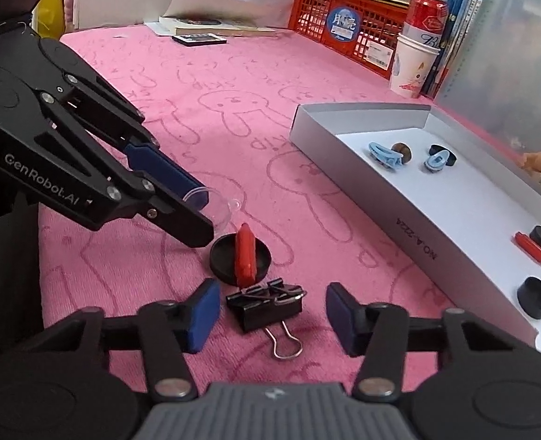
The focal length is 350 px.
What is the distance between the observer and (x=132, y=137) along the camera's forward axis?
0.190 meters

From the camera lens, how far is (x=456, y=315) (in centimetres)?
8.2

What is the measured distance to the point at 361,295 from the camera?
195 mm

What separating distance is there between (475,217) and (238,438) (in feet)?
1.007

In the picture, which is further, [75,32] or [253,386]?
[75,32]

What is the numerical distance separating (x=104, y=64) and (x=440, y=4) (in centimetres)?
50.8

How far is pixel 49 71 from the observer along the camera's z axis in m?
0.146

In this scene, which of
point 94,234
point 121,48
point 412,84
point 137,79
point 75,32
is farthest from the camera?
point 75,32

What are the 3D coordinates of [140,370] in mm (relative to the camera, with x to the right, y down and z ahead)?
(-58, 68, 139)

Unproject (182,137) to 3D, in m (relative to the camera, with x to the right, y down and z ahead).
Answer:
(-0.076, -0.070, 0.288)

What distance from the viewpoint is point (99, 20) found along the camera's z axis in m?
0.585

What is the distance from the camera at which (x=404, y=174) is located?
314 millimetres

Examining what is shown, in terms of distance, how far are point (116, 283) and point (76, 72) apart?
12.3cm

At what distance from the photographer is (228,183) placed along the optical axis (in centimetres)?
25.2

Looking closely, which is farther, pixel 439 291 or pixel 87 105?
pixel 439 291

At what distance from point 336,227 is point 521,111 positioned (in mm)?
430

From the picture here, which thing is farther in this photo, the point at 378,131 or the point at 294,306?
the point at 378,131

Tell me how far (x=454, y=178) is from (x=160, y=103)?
0.316m

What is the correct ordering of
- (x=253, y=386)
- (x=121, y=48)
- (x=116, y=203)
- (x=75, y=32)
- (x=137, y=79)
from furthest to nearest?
(x=75, y=32) → (x=121, y=48) → (x=137, y=79) → (x=116, y=203) → (x=253, y=386)

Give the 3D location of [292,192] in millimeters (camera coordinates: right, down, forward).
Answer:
(16, -20, 257)

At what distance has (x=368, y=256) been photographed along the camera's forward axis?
22.0 cm

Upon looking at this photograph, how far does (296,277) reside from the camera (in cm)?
19.8

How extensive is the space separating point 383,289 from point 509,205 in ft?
0.754
